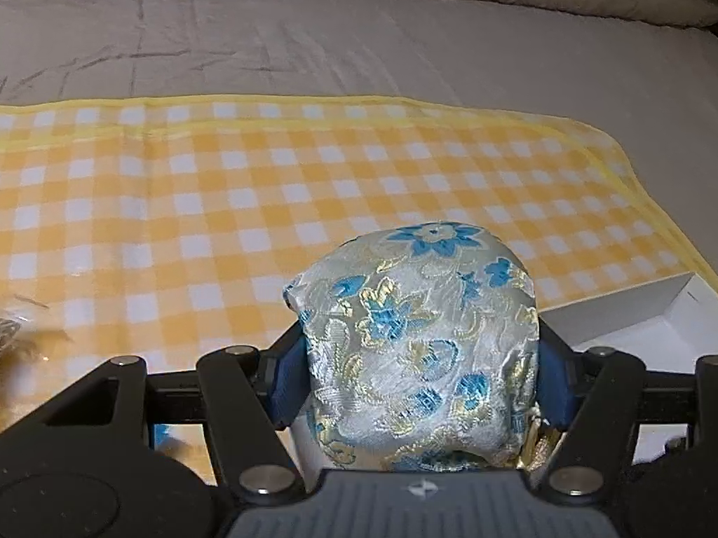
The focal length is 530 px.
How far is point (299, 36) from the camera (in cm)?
54.8
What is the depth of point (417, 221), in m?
0.382
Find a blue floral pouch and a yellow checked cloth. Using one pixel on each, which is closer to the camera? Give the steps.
Blue floral pouch: pixel (421, 324), depth ≈ 12.0 cm
Yellow checked cloth: pixel (160, 226), depth ≈ 30.4 cm
Compare the depths: 12.0 < 30.4
Answer: blue floral pouch
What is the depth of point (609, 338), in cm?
34.4
